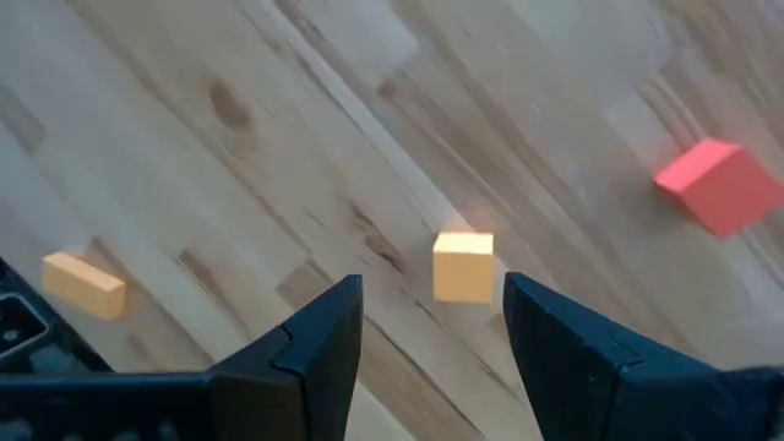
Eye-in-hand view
What size is the orange brick at <75, 281> along its longest edge? [centimetres]
close to 6.6 centimetres
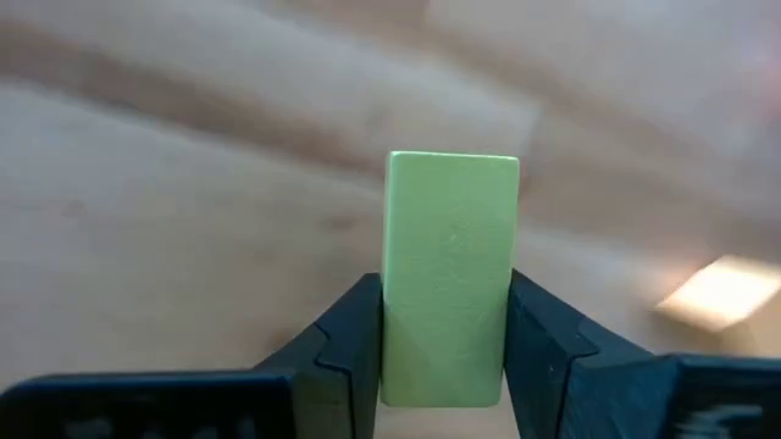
What size is the light green block along its longest edge? [centimetres]
close to 5.8 centimetres
